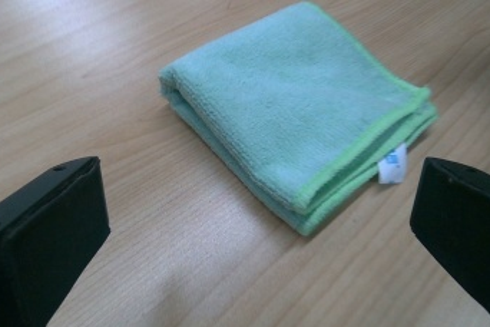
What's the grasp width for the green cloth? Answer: 11.5cm
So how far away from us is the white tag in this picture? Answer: 16.8cm
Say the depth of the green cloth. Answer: 16.8cm
